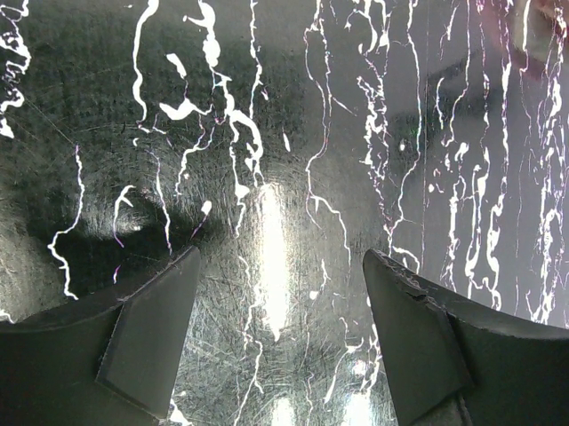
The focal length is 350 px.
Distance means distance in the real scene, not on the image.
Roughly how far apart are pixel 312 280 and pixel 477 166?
206 mm

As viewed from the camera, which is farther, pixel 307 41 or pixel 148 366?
pixel 307 41

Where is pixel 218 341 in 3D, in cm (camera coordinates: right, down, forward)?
(-3.6, 6.7, 18.4)

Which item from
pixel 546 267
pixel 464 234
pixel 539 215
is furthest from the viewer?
pixel 546 267

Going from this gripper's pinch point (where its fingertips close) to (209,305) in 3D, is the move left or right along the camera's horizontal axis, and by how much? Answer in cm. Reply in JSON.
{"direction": "left", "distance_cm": 3.8}

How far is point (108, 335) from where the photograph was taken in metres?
0.075

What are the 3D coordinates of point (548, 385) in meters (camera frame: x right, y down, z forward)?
(0.039, 0.025, 0.051)

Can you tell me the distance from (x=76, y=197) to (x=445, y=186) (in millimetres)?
265

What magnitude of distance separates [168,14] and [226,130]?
2.24 inches

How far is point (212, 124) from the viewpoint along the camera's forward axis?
0.172m

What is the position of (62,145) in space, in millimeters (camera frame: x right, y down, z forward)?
(-90, -29, 138)

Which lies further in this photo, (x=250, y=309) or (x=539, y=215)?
(x=539, y=215)

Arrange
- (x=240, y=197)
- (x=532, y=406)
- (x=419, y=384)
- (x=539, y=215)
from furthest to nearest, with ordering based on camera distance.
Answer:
(x=539, y=215) → (x=240, y=197) → (x=419, y=384) → (x=532, y=406)

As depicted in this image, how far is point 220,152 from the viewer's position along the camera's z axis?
17.6cm

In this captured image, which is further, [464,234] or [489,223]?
[489,223]

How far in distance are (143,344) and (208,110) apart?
4.56 inches

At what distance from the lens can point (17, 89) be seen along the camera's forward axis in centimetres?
12.8

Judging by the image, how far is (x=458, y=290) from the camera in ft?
1.034

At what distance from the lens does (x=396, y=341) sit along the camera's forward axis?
0.363ft

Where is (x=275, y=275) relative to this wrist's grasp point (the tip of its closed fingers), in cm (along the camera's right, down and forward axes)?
(-0.4, 1.5, 5.2)

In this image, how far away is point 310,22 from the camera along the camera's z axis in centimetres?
19.9

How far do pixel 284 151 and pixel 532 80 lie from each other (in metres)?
0.328

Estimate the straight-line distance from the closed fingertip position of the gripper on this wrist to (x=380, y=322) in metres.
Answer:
0.047

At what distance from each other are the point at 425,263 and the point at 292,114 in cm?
17.0

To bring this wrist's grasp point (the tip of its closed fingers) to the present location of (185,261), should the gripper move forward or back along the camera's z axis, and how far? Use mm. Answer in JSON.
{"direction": "back", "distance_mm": 20}

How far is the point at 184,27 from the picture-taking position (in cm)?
16.0

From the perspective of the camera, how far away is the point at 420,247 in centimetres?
27.7
